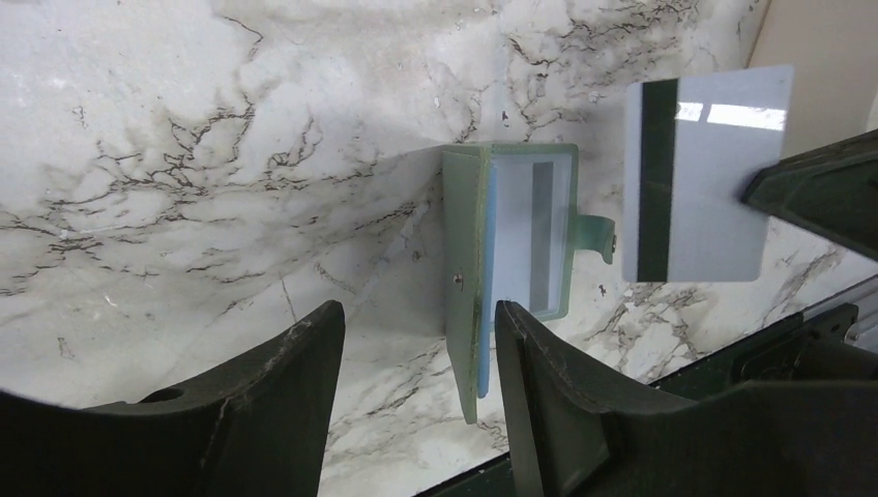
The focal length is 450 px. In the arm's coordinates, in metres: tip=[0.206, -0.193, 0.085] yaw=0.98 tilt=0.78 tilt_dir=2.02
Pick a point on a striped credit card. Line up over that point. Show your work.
Striped credit card: at (705, 121)
Spot straight below the gripper: (356, 262)
Gap right in the image ≈ 0.107 m
Gap up in the image ≈ 0.063 m
Image right, in the arm's axes = (cos(yaw), sin(yaw)) = (cos(0.98), sin(0.98)) = (0.557, 0.830)
Image up, in the arm's axes = (-sin(yaw), cos(yaw)) = (-0.830, 0.557)
Move = gap right × image right + gap up × image up = 0.107 × (0.557, 0.830) + 0.063 × (-0.830, 0.557) = (0.007, 0.124) m
New position = tip + move = (0.206, -0.193) + (0.007, 0.124) = (0.213, -0.069) m
Length of the move = √(0.007² + 0.124²) = 0.124 m
Lined up before the move (within 0.02 m)? 0.124 ≥ 0.02, so no
